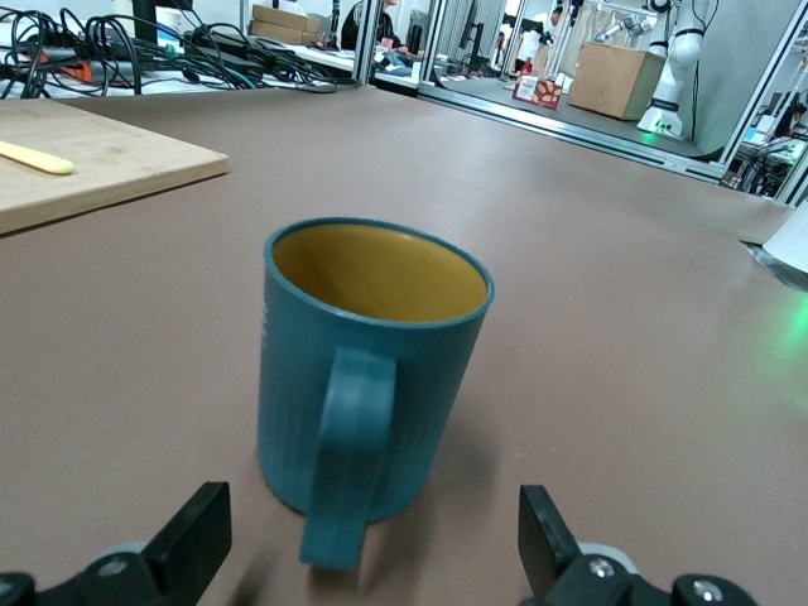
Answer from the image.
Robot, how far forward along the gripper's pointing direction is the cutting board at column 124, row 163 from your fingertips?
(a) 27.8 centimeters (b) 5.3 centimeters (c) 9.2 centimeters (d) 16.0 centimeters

a

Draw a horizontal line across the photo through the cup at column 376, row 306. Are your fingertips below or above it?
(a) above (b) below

b

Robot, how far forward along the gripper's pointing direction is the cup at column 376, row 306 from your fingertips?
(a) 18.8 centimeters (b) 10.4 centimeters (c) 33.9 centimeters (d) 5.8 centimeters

d

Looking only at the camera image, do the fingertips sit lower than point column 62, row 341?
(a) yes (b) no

a

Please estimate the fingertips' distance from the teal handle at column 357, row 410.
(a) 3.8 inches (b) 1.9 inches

b

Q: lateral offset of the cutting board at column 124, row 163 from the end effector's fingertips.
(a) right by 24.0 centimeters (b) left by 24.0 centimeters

b

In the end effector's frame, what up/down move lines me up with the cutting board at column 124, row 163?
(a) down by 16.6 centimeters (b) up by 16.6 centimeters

b

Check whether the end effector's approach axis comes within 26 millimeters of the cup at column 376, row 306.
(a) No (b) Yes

a

